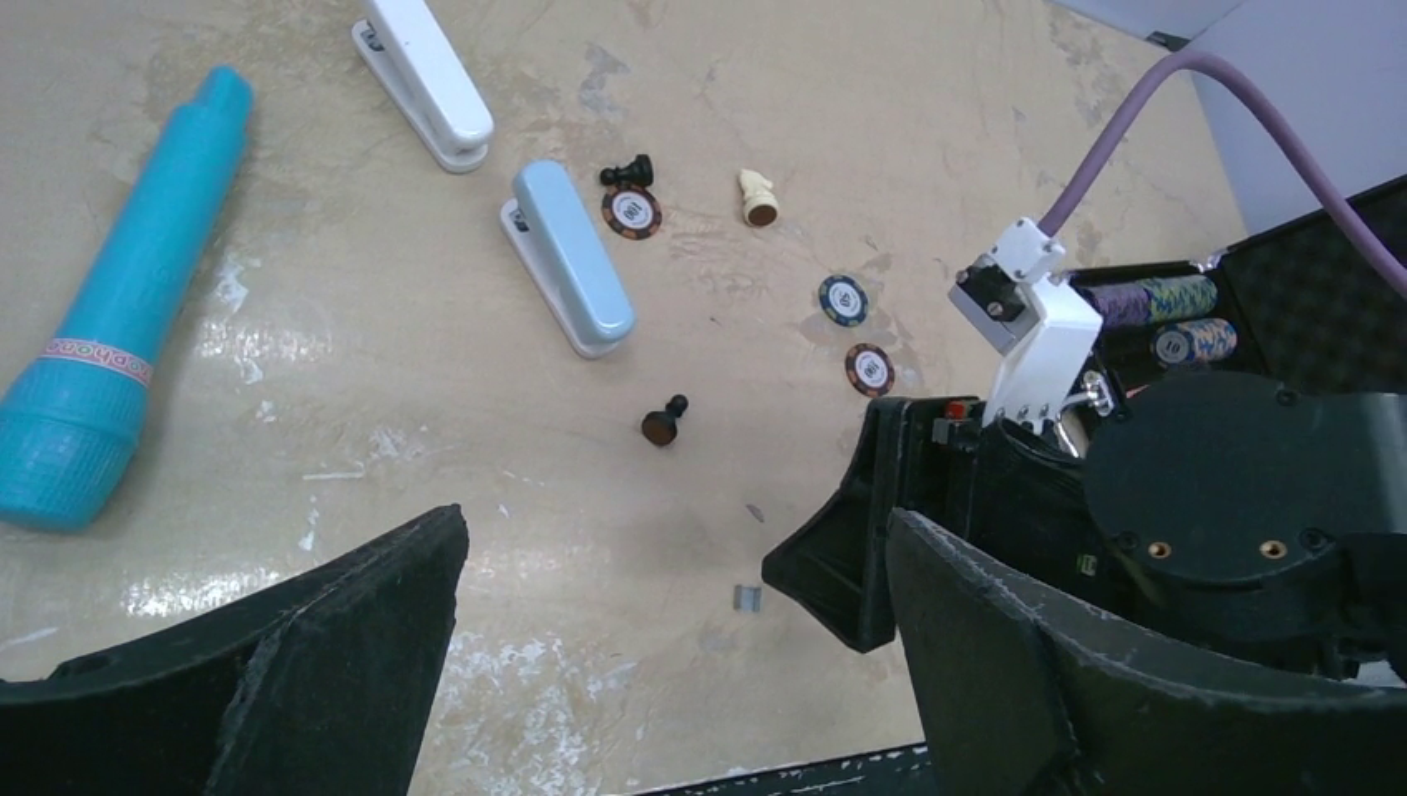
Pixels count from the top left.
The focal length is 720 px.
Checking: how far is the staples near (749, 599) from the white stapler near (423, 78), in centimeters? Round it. 34 cm
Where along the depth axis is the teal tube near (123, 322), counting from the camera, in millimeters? 294 mm
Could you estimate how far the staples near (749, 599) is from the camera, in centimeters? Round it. 41 cm
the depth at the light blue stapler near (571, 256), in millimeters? 378 mm
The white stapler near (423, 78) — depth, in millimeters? 376 mm
